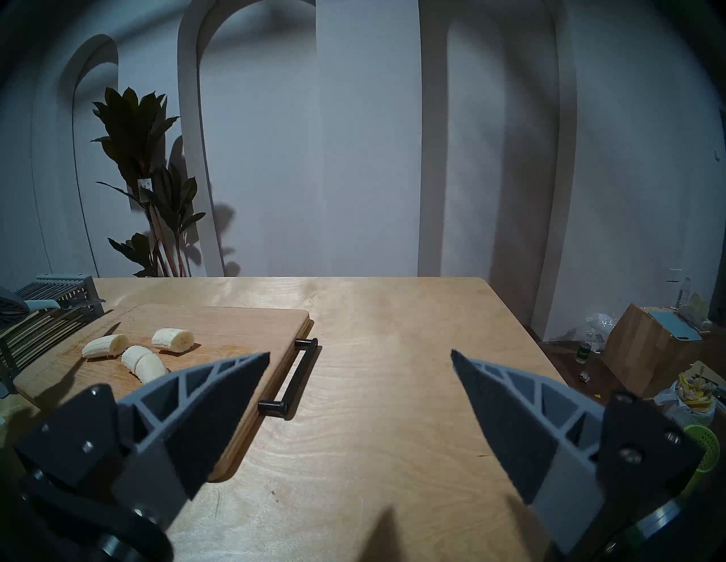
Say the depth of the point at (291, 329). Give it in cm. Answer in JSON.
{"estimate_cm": 36.4}
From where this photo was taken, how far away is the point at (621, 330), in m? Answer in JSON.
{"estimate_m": 1.201}
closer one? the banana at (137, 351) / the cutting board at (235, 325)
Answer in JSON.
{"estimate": "banana"}
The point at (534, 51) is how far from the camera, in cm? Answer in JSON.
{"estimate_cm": 120.6}
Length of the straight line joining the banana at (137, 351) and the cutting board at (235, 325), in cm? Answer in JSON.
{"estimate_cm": 12.5}
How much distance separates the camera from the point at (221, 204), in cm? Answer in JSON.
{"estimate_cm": 170.2}
